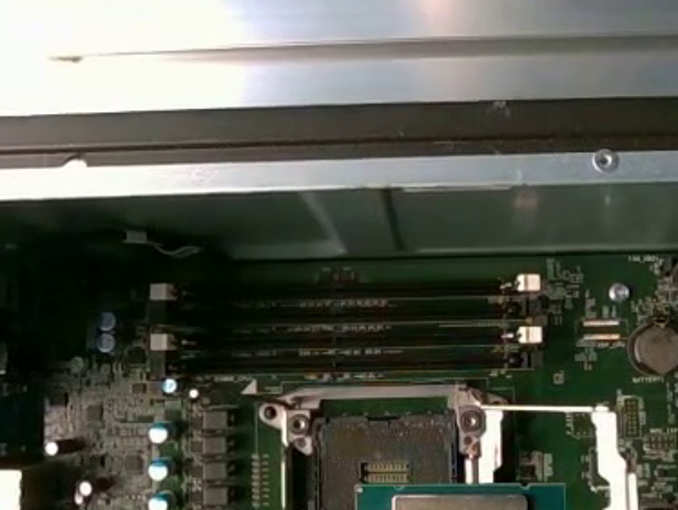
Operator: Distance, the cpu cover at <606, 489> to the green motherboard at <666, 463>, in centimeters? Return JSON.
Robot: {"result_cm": 2.7}
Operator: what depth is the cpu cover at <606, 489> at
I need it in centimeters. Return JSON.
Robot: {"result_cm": 27.7}
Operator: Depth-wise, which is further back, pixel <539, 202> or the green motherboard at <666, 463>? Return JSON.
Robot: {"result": "green motherboard at <666, 463>"}
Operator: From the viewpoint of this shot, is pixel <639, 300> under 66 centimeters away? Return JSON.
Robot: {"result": true}
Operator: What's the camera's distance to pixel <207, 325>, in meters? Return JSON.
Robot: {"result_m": 0.308}
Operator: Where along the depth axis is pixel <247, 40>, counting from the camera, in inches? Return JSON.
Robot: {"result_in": 13.5}
